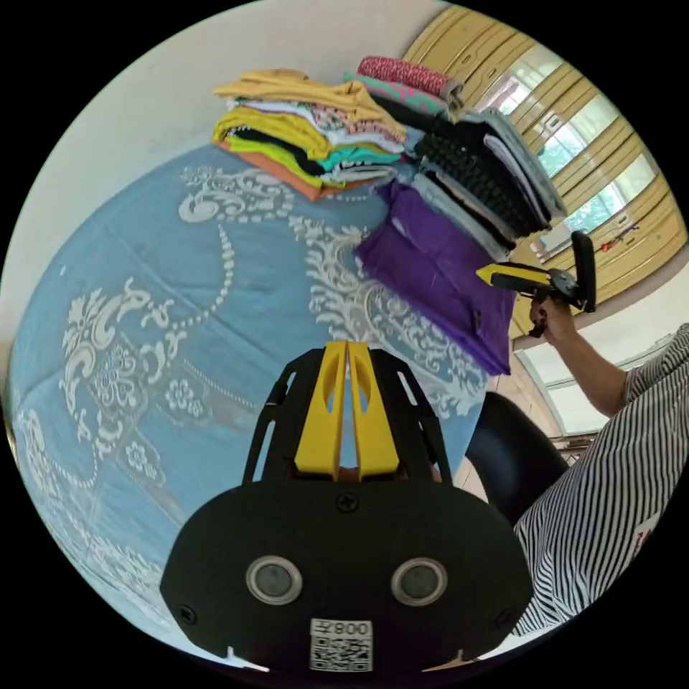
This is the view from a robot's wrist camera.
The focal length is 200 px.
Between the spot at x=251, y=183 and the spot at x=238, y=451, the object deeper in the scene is the spot at x=251, y=183.
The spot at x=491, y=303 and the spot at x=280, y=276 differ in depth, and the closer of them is the spot at x=280, y=276.
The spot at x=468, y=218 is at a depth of 0.489 m.
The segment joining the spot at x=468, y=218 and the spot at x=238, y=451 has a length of 0.805 m.
